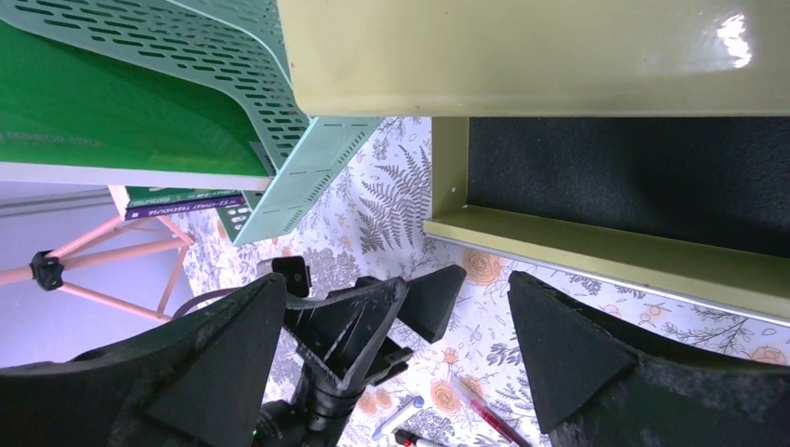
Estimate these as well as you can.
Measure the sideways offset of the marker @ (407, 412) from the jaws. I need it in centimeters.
Right 1.1 centimeters
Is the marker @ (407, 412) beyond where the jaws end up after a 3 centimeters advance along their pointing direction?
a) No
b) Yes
b) Yes
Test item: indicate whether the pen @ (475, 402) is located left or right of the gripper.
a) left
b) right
b) right
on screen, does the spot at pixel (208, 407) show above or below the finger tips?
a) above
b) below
b) below
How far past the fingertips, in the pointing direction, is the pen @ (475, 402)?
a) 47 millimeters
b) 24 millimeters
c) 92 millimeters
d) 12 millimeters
a) 47 millimeters
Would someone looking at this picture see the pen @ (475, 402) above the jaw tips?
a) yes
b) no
b) no
